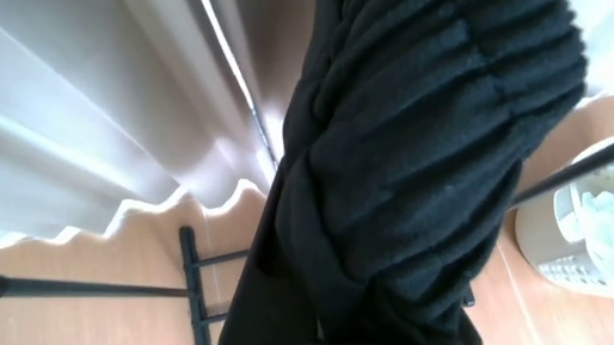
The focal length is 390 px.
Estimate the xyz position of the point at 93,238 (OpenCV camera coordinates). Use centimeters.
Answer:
(-69.3, 21.3, 125.2)

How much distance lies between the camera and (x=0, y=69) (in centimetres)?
49.4

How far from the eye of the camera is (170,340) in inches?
44.55

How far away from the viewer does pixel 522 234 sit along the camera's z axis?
1.10m

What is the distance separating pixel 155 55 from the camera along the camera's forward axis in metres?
0.59

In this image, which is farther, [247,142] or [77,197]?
[77,197]

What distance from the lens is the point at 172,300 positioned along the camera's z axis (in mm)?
1168

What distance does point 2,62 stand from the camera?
0.48 meters

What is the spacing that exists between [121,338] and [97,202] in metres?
0.42

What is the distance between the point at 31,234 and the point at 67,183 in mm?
420

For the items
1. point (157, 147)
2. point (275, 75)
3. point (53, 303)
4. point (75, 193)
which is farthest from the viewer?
point (53, 303)

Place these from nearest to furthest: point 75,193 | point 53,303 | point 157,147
point 157,147 → point 75,193 → point 53,303

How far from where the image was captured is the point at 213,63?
0.56 metres

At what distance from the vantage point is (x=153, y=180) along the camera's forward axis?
3.341ft

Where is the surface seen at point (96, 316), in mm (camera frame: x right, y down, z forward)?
(-641, 439, 1169)

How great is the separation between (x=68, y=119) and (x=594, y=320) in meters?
1.37

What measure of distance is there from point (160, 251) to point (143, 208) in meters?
0.15

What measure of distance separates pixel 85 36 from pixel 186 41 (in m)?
0.13

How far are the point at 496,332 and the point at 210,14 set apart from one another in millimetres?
1100

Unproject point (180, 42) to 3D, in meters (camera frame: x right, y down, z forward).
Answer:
(-0.167, -0.173, 0.516)

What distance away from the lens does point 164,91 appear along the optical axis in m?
0.67

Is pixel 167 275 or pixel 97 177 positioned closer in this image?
pixel 97 177

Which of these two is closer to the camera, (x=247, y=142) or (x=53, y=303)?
(x=247, y=142)
